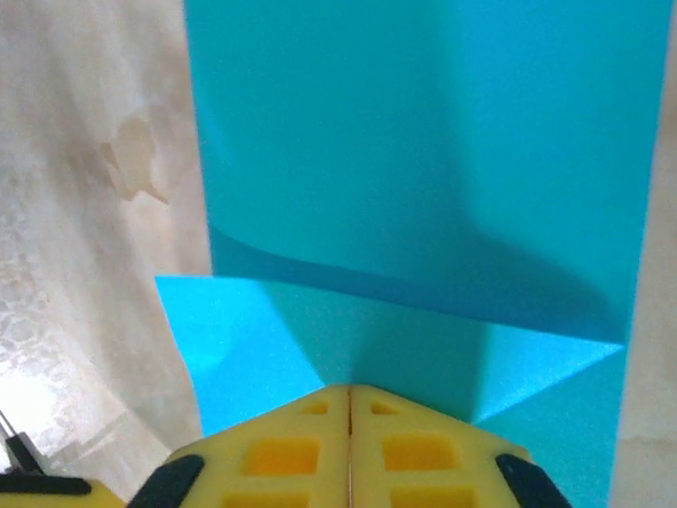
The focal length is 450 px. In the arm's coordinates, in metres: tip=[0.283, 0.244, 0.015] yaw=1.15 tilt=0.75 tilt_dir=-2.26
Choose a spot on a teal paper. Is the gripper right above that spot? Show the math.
Teal paper: pixel (428, 131)
Where the gripper would land: (367, 396)
Gap right in the image ~ 0.013 m
Gap up in the image ~ 0.056 m
Image right, in the arm's axes = (cos(yaw), sin(yaw)) = (cos(1.15), sin(1.15)) = (0.408, 0.913)
Image up, in the arm's axes = (-sin(yaw), cos(yaw)) = (-0.913, 0.408)
Move = gap right * image right + gap up * image up = 0.013 * (0.408, 0.913) + 0.056 * (-0.913, 0.408) = (-0.046, 0.035) m
Goal = tip + move = (0.283, 0.244) + (-0.046, 0.035) = (0.237, 0.279) m
Length of the move = sqrt((-0.046)**2 + 0.035**2) = 0.058 m
Lined up (within 0.02 m)? 0.058 >= 0.02, so no
